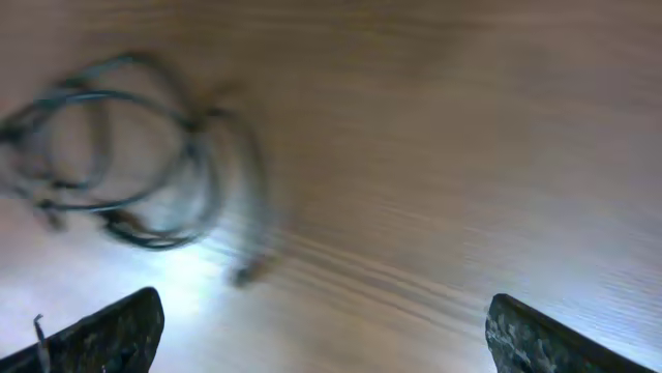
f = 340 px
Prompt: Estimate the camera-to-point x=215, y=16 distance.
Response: 23.6 cm

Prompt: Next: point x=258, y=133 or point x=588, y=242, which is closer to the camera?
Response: point x=588, y=242

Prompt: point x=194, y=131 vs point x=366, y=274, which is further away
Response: point x=194, y=131

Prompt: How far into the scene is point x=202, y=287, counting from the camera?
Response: 29.5 cm

